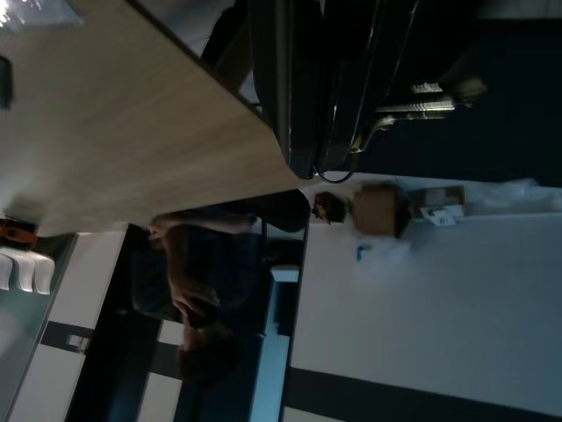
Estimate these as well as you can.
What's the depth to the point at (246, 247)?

115.6 cm

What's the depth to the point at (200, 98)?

35.5 cm

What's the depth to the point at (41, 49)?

30.9 cm

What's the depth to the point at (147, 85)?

34.4 cm

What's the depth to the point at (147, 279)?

106.0 cm

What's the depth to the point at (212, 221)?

107.7 cm

